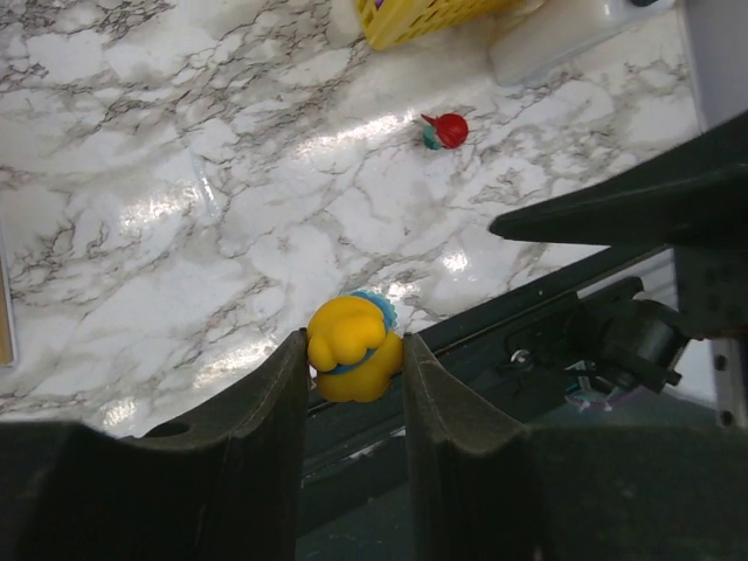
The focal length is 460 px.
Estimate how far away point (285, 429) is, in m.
0.106
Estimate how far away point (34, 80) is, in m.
0.390
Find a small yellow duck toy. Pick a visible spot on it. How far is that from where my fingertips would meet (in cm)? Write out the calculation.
Where the fingertips would meet: pixel (357, 343), depth ~ 14.9 cm
Small yellow duck toy: pixel (354, 345), depth ~ 12.6 cm
Ahead = object depth - fingertip depth = 12.6 - 14.9 = -2.3 cm
Right of the fingertips ~ 0.0 cm
Down from the fingertips ~ -0.2 cm
Distance = sqrt(ahead**2 + right**2 + down**2) = sqrt((-2.3)**2 + 0.0**2 + (-0.2)**2) = 2.3 cm
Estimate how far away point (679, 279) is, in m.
0.180
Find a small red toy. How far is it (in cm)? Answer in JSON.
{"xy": [448, 131], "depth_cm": 44.2}
